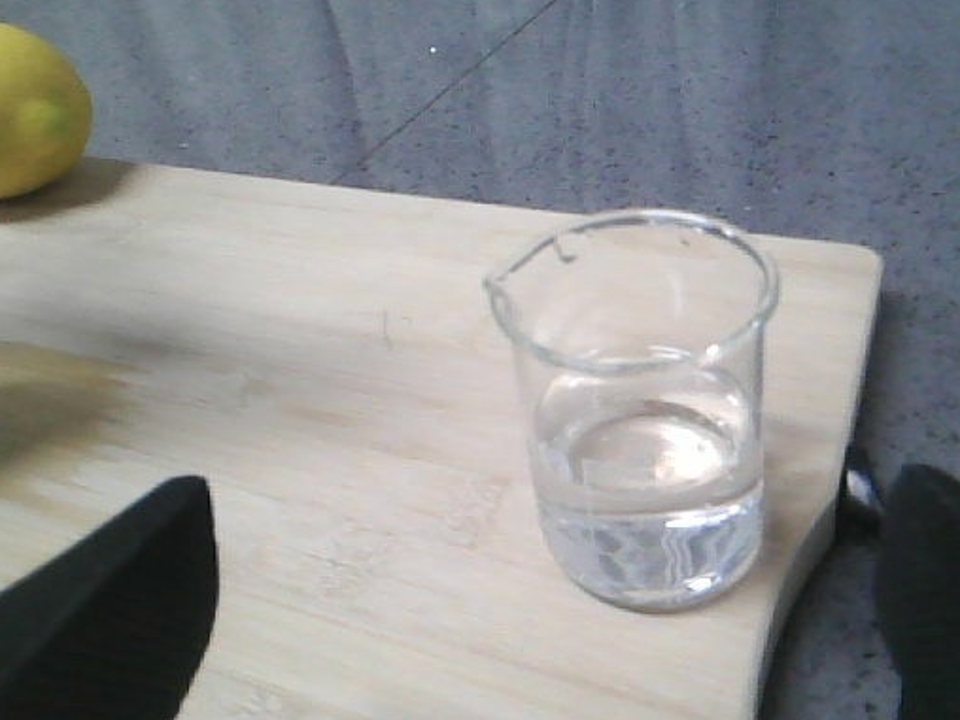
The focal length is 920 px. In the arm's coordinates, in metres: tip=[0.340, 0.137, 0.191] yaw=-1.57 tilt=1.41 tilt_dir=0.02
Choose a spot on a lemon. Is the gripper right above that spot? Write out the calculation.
Lemon: at (17, 95)
Going straight down, the gripper lands: below the picture
Gap right in the picture ≈ -0.181 m
Gap up in the picture ≈ 0.224 m
Picture right, in the arm's axes = (cos(yaw), sin(yaw)) = (cos(-1.57), sin(-1.57)) = (0.001, -1.000)
Picture up, in the arm's axes = (-sin(yaw), cos(yaw)) = (1.000, 0.001)
Move = gap right × picture right + gap up × picture up = -0.181 × (0.001, -1.000) + 0.224 × (1.000, 0.001) = (0.224, 0.181) m
Target = tip + move = (0.340, 0.137) + (0.224, 0.181) = (0.564, 0.318) m
Length of the move = √(0.224² + 0.181²) = 0.288 m
Lined up (within 0.02 m)? 0.288 ≥ 0.02, so no
